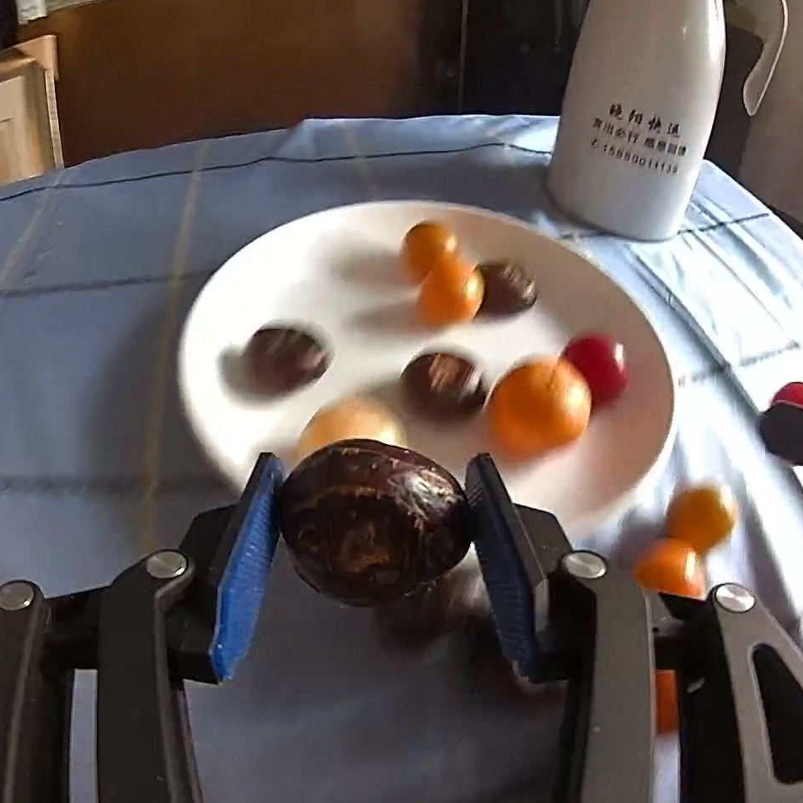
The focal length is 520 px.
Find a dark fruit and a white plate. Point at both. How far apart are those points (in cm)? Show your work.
Dark fruit: pixel (373, 530), depth ≈ 10.6 cm
White plate: pixel (245, 291), depth ≈ 28.9 cm
Offset in the image plane ≈ 10.0 cm
Depth offset = 28.9 - 10.6 = 18.3 cm
Total distance = √(offset in the image plane² + depth offset²) = √(10.0² + 18.3²) = 20.9 cm
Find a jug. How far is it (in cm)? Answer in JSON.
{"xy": [638, 80], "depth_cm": 32.9}
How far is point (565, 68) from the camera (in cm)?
102.7
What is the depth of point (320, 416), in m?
0.211
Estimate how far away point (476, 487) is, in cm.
11.5
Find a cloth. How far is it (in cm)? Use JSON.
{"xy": [43, 307], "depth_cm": 31.1}
